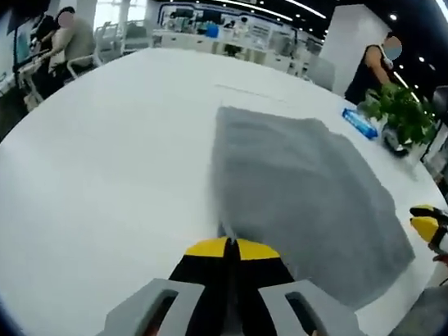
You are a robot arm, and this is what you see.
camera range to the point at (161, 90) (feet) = 1.1
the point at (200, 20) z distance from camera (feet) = 12.1
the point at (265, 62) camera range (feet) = 7.3
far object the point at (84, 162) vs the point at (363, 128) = point at (363, 128)
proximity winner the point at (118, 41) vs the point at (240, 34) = point at (118, 41)
